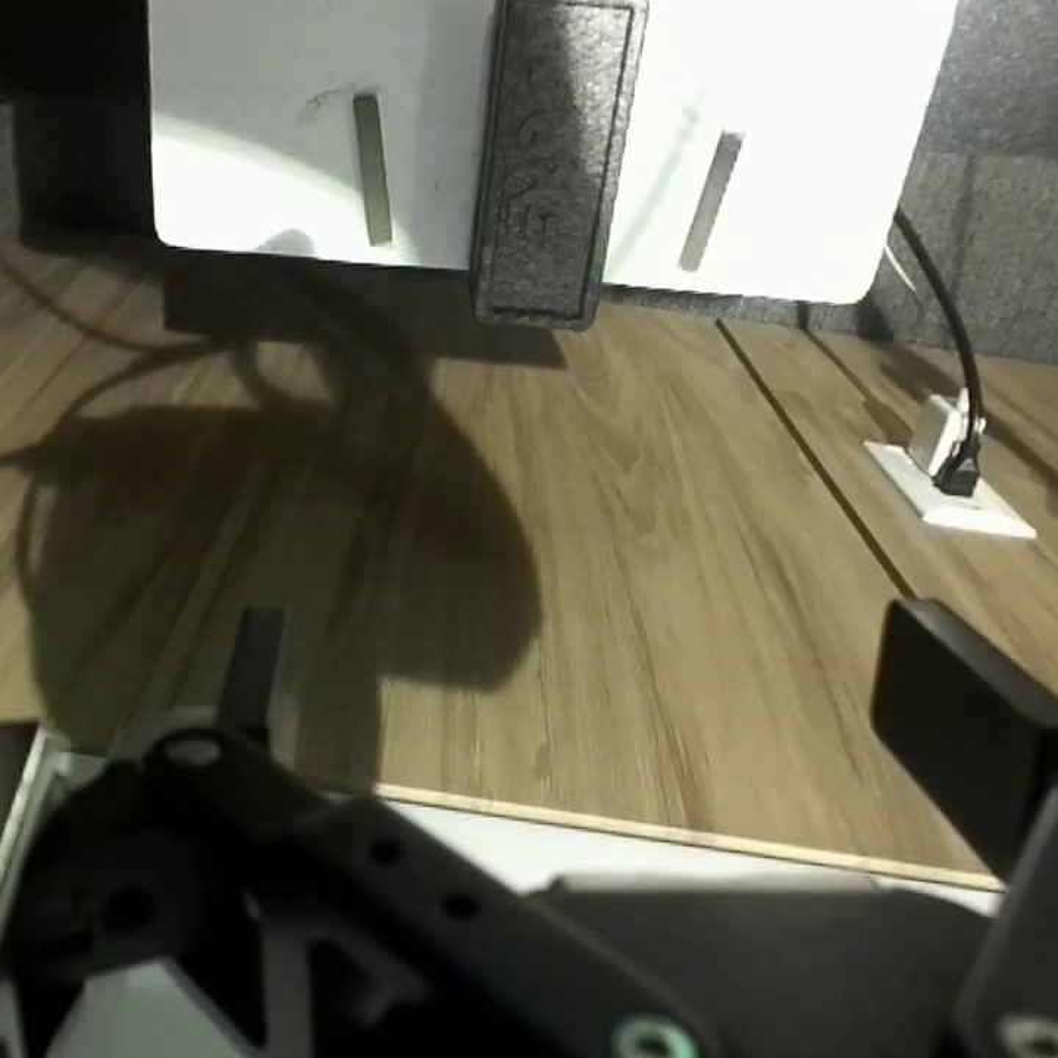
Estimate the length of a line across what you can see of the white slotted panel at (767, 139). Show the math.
Real size ≈ 10.6 cm
Edge pixels: (628, 121), (911, 159)
Size in the image = √((911 − 628)² + (159 − 121)²) = 286 px
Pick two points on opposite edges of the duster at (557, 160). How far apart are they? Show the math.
Real size ≈ 5.3 cm
Edge pixels: (483, 153), (619, 167)
Size in the image = √((619 − 483)² + (167 − 153)²) = 137 px
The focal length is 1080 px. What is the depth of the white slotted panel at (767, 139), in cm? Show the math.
Depth = focal length × real size / size in the image = 1080 × 10.6 / 286 = 40.0 cm
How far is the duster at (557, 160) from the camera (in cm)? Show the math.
Depth = focal length × real size / size in the image = 1080 × 5.3 / 137 = 41.8 cm
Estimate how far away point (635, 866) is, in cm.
44.7
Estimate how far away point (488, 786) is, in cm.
47.9
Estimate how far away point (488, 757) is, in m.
0.50
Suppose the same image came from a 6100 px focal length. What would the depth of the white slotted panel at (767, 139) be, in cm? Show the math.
Depth = focal length × real size / size in the image = 6100 × 10.6 / 286 = 226.1 cm
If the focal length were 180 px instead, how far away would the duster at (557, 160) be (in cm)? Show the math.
Depth = focal length × real size / size in the image = 180 × 5.3 / 137 = 7.0 cm
